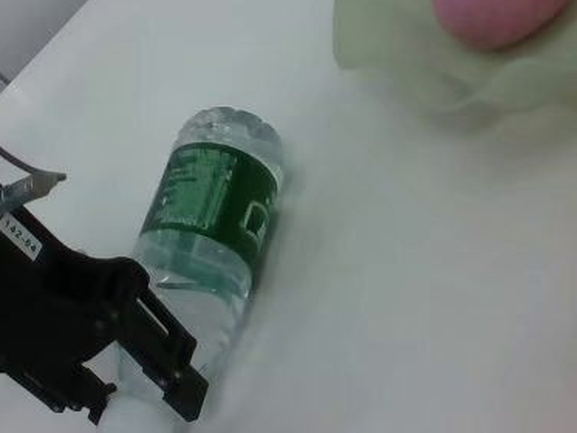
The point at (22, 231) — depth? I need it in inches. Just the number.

13.9

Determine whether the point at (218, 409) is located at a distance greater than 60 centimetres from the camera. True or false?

false

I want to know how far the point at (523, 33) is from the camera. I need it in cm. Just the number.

44.0

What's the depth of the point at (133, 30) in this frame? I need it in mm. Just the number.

734

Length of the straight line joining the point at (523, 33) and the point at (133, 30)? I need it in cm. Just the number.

37.9

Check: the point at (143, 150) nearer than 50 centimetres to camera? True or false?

false

